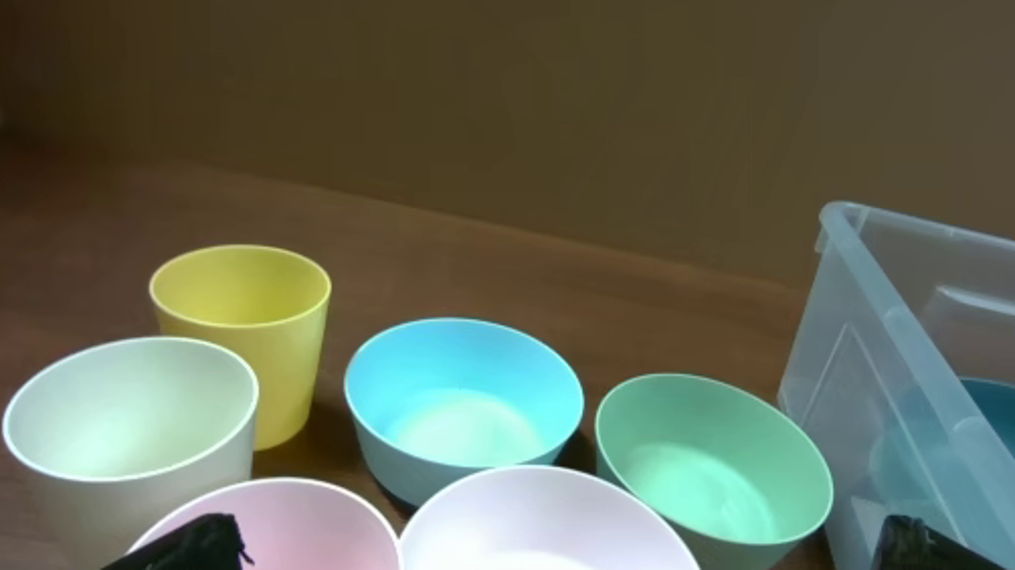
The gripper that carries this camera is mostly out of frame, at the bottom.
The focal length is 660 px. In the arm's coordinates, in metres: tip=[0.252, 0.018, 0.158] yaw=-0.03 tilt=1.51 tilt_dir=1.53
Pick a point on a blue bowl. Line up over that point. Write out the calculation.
Blue bowl: at (464, 393)
Going straight down, the gripper lands: below the image
Offset right in the image ≈ -0.026 m
Offset up in the image ≈ 0.247 m
Image right, in the arm's axes = (cos(yaw), sin(yaw)) = (cos(-0.03), sin(-0.03)) = (1.000, -0.030)
Image up, in the arm's axes = (-sin(yaw), cos(yaw)) = (0.030, 1.000)
Move = offset right × image right + offset up × image up = -0.026 × (1.000, -0.030) + 0.247 × (0.030, 1.000) = (-0.019, 0.248) m
Goal = tip + move = (0.252, 0.018) + (-0.019, 0.248) = (0.233, 0.266) m
Length of the move = √((-0.019)² + 0.248²) = 0.249 m
Lined up before the move (within 0.02 m)? 0.249 ≥ 0.02, so no
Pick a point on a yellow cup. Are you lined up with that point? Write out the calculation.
Yellow cup: at (239, 294)
Going straight down, the gripper lands: below the image
Offset right in the image ≈ -0.146 m
Offset up in the image ≈ 0.228 m
Image right, in the arm's axes = (cos(yaw), sin(yaw)) = (cos(-0.03), sin(-0.03)) = (1.000, -0.030)
Image up, in the arm's axes = (-sin(yaw), cos(yaw)) = (0.030, 1.000)
Move = offset right × image right + offset up × image up = -0.146 × (1.000, -0.030) + 0.228 × (0.030, 1.000) = (-0.139, 0.232) m
Goal = tip + move = (0.252, 0.018) + (-0.139, 0.232) = (0.113, 0.250) m
Length of the move = √((-0.139)² + 0.232²) = 0.270 m
Lined up (within 0.02 m)? 0.270 ≥ 0.02, so no
